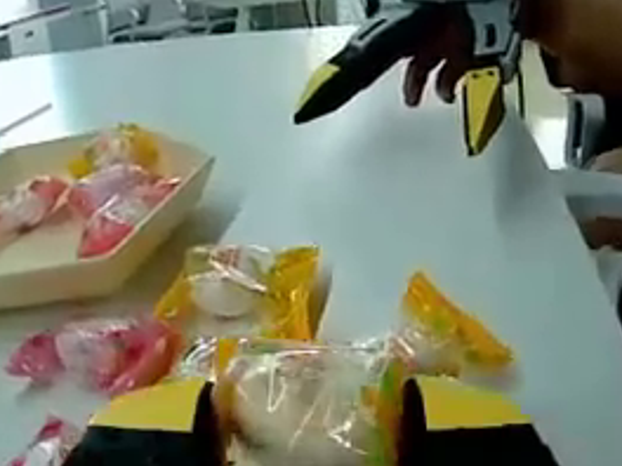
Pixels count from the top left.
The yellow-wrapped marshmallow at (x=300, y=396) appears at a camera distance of 0.10 m.
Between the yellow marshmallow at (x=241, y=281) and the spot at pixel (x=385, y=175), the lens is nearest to the yellow marshmallow at (x=241, y=281).
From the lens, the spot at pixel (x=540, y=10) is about 0.33 m away.
